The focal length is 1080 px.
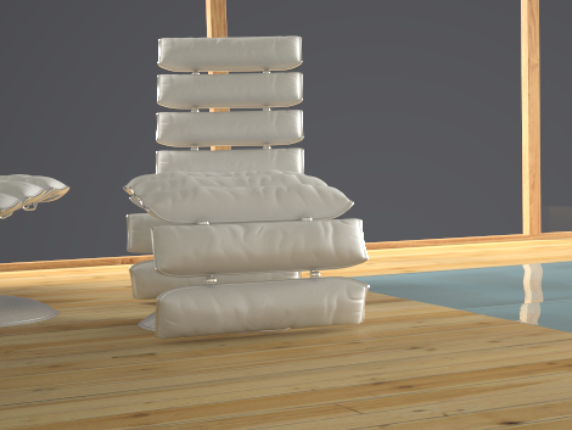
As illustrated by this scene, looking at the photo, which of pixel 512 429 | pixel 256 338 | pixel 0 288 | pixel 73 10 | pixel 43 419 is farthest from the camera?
pixel 73 10

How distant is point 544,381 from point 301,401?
500 mm

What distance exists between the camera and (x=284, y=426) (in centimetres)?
184

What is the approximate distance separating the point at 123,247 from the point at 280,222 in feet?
8.29

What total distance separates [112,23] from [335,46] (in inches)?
45.5

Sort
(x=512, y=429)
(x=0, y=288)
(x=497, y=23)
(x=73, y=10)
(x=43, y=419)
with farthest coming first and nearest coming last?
(x=497, y=23) → (x=73, y=10) → (x=0, y=288) → (x=43, y=419) → (x=512, y=429)

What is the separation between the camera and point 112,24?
522 centimetres

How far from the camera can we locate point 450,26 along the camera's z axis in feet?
19.4

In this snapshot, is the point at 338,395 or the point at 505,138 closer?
the point at 338,395

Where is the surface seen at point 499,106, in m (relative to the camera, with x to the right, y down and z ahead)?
(1.21, -0.61, 6.06)

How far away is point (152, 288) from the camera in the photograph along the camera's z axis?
3.62 m

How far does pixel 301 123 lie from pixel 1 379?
83.3 inches

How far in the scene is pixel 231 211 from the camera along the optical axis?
2.89 metres

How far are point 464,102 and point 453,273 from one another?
6.10 feet

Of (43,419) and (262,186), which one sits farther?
(262,186)

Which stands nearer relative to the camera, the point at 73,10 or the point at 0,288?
the point at 0,288

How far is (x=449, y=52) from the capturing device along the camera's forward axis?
5.93 m

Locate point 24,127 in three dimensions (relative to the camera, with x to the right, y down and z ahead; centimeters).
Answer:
(-118, -40, 508)

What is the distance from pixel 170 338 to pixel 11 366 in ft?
1.37

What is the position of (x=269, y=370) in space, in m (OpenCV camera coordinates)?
(-0.04, 0.34, 2.36)

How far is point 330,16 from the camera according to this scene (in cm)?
565

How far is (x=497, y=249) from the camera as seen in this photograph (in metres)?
5.56

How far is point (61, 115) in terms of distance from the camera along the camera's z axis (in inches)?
203
